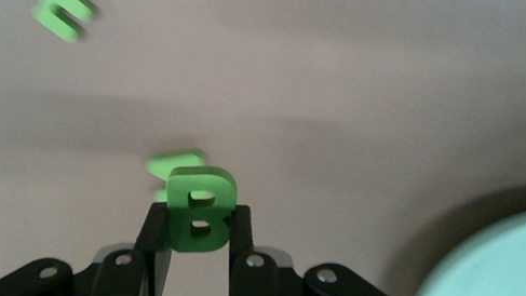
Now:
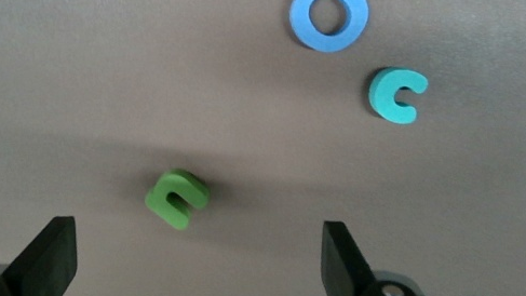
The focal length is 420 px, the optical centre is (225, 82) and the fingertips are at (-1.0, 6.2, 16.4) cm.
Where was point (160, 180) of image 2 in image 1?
out of view
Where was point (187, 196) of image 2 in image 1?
[71, 8]
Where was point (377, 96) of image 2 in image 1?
out of view
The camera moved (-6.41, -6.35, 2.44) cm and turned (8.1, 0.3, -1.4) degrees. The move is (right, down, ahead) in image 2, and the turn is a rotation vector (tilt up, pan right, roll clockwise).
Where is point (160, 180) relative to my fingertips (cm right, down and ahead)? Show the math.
Same point in image 1: out of view, so can't triangulate
Depth by eye ≈ 20.0 cm
Right of the camera = (x − centre x) × depth ÷ focal length = (160 − 225) × 20.0 ÷ 420 = -3.1 cm
Down from the camera = (y − centre y) × depth ÷ focal length = (180 − 82) × 20.0 ÷ 420 = 4.7 cm
From the fingertips = (right, down, depth) − fingertips = (-3.1, 4.7, 20.0) − (-1.0, 6.2, 16.4) = (-2.1, -1.5, 3.6) cm
Is that point where the fingertips would close? no
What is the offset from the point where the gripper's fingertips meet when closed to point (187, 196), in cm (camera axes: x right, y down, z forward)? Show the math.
Same point in image 1: (71, 8)
Lens distortion: small
Corrected for the turn = (71, 8) rotated by (-8.1, -0.3, 1.4) degrees = (72, 64)
Parallax in y = 64 − 196 = -132 px
Pixels from centre = 64 − 82 = -18 px
Depth = (focal length × move down − pixels from centre × move ahead) ÷ parallax = (420 × (-6.35) − (-18) × 2.44) ÷ (-132) = (-2667 − (-43.92)) ÷ (-132) = -2623.08 ÷ (-132) = 19.9 cm
Right of the camera = (x − centre x) × depth ÷ focal length = (187 − 225) × 19.9 ÷ 420 = -1.8 cm
Down from the camera = (y − centre y) × depth ÷ focal length = (196 − 82) × 19.9 ÷ 420 = 5.4 cm
From the fingertips = (right, down, depth) − fingertips = (-1.8, 5.4, 19.9) − (-1.0, 6.2, 16.4) = (-0.8, -0.8, 3.5) cm
Is that point where the fingertips would close? no
